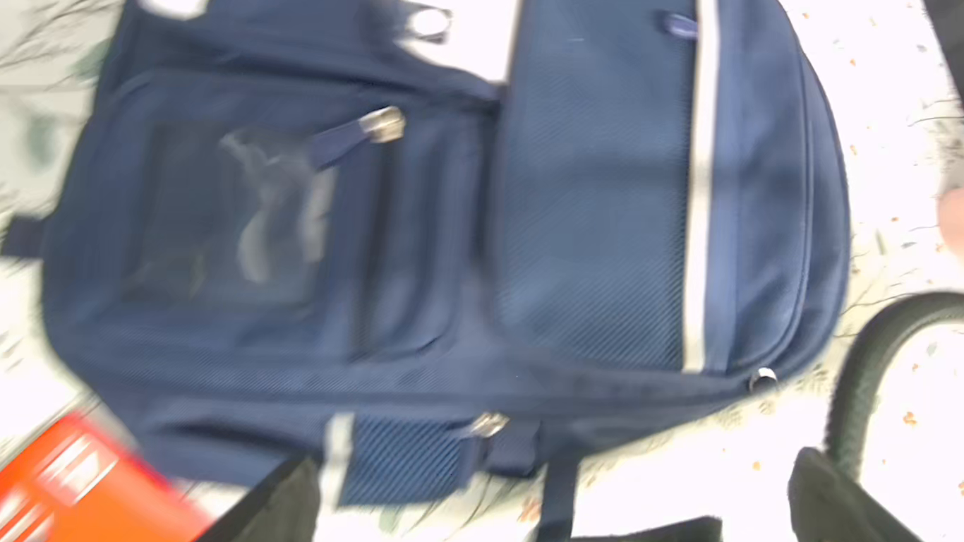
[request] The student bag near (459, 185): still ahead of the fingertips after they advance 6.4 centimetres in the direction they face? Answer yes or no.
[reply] yes
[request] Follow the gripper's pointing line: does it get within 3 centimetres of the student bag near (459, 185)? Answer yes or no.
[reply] no
